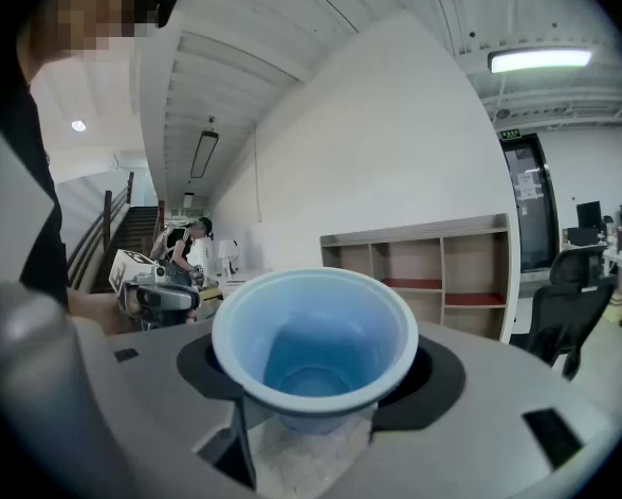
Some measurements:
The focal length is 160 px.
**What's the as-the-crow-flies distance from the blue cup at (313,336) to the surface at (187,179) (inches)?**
Roughly 159.6in in a straight line.

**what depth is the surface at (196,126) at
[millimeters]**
About 1435mm from the camera.

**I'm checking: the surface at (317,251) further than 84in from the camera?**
Nope.

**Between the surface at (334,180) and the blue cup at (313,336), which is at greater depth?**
The surface at (334,180) is farther.

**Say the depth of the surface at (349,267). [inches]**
Approximately 37.9in.

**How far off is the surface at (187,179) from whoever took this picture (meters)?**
Close to 2.771m.

